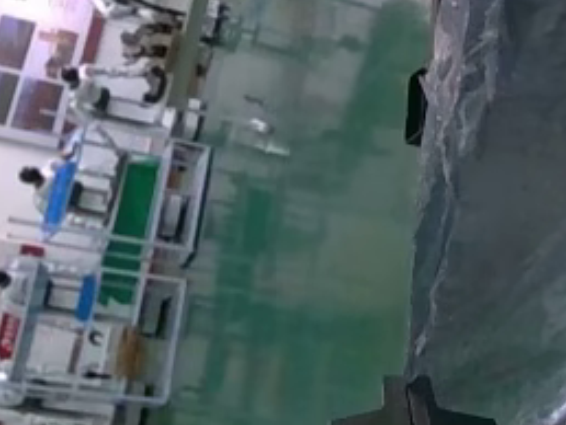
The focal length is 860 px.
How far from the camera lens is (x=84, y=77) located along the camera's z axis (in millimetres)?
7090

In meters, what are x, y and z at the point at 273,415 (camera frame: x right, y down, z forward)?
(-0.033, 0.912, 4.117)

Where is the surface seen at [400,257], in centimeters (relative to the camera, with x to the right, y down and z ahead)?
(41.4, 15.4, 303.9)

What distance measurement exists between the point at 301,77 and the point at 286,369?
166.0 cm

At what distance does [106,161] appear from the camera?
7.079 metres

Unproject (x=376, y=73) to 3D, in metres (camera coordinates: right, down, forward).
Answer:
(0.401, -0.597, 3.648)

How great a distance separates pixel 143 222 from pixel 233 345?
6.195 feet

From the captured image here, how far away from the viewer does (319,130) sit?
435.0 centimetres

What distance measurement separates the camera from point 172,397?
6.497 m

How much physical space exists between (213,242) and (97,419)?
1.613 metres

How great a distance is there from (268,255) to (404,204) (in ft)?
5.804

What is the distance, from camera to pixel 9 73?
8043 millimetres

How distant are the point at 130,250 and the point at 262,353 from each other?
8.162 feet

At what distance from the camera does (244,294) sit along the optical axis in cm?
510.8

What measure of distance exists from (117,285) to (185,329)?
618 millimetres

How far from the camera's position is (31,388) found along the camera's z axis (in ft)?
21.818

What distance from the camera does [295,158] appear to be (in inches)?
183.68

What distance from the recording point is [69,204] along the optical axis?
667.4 cm
